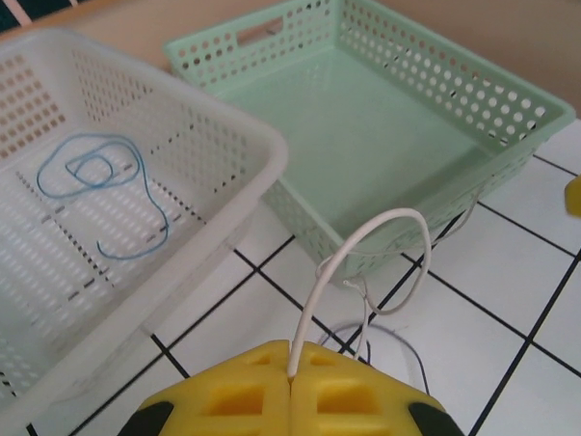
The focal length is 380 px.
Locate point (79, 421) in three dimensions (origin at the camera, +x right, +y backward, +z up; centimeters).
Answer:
(-15.1, -26.7, -14.5)

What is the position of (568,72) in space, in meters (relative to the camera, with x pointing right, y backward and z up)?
(0.343, -0.472, 0.179)

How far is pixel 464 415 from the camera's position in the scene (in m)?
0.263

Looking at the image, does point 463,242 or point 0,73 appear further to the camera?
point 0,73

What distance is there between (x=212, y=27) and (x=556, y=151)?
1.333 ft

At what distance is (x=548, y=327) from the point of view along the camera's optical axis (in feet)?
0.979

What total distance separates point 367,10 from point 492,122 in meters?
0.208

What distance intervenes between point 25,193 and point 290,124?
0.296 metres

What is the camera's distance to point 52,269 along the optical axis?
0.339 meters

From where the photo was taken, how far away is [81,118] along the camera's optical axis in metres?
0.447

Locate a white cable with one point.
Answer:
(374,220)

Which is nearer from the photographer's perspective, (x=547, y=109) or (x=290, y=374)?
(x=290, y=374)

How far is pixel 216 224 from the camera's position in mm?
239

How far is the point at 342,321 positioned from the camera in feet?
1.006

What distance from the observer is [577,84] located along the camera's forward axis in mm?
471

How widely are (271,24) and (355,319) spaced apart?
378 millimetres

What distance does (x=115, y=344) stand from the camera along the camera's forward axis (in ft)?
0.652

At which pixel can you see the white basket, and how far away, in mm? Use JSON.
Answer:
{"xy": [259, 143], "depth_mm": 290}

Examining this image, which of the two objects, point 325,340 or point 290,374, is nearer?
point 290,374
